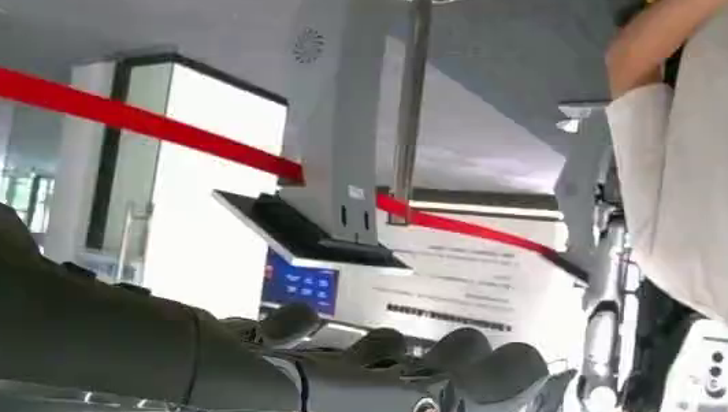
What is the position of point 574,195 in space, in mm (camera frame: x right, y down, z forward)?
(1200, -64, 3340)

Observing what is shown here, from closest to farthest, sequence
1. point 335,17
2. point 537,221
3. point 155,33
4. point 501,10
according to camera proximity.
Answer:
point 335,17
point 501,10
point 155,33
point 537,221

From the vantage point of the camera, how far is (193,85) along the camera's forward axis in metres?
3.420

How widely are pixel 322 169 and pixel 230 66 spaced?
229.0 cm

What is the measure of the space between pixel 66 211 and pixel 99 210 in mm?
322

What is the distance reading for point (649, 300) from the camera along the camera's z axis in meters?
1.826

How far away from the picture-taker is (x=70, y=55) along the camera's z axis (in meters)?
3.599

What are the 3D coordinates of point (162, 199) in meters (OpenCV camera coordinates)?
(-1.103, -0.040, 3.280)

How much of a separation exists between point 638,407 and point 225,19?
2286mm

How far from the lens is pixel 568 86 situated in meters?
3.043

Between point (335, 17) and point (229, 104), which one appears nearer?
point (335, 17)

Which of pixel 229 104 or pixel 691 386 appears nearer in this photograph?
pixel 691 386

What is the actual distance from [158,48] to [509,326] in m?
5.644

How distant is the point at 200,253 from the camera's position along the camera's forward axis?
3509 mm

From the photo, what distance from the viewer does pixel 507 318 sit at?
747.6 cm

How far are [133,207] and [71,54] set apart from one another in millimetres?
1059

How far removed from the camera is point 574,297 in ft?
23.609

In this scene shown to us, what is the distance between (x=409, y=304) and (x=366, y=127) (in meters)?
6.820

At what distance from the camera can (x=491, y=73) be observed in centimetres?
299.5

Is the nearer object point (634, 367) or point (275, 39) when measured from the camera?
point (634, 367)

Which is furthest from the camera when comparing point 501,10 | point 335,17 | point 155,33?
point 155,33

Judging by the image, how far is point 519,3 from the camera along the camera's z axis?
2178mm

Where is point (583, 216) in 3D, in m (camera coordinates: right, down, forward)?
(1.243, 0.061, 3.309)
